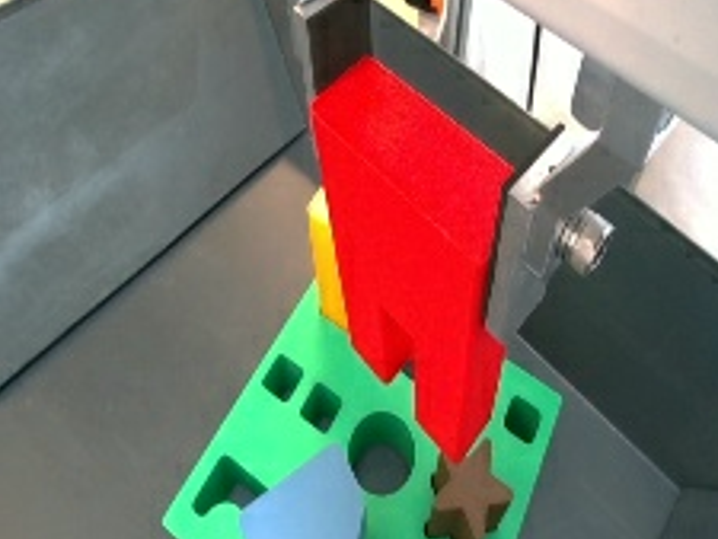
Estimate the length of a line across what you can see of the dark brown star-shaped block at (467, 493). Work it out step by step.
Physical span ≈ 6.1 cm
Edge pixels: (436, 537), (491, 462)
Apparent span = √((491 - 436)² + (537 - 462)²) = 93 px
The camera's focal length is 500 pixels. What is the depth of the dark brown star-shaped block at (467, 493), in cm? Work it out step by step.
Distance = focal length · physical span / apparent span = 500 · 6.1 / 93 = 32.8 cm
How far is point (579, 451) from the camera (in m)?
0.451
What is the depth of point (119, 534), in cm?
40.7
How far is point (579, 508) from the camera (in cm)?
42.9
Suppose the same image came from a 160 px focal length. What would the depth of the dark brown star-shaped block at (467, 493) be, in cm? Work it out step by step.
Distance = focal length · physical span / apparent span = 160 · 6.1 / 93 = 10.5 cm
